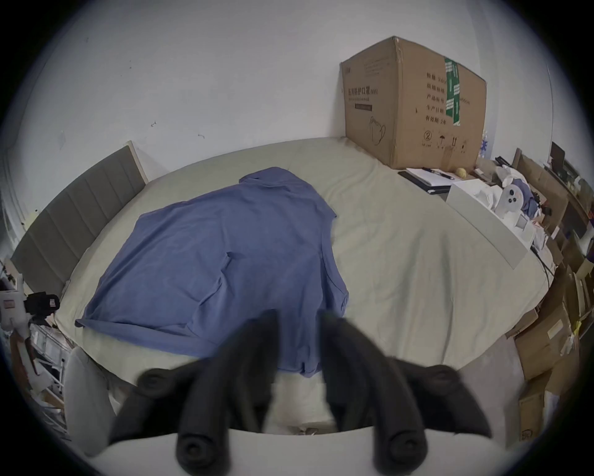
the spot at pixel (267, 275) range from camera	10.8 in.
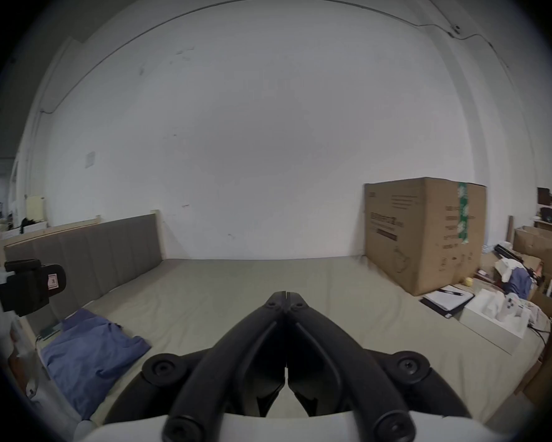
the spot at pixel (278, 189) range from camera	44.7 in.
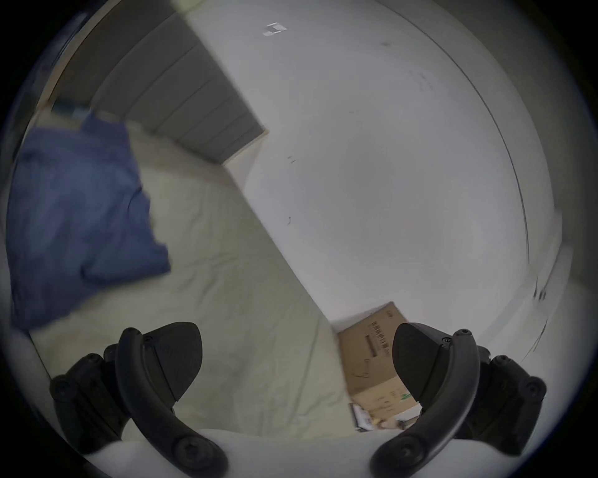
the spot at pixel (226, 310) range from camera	16.4 in.
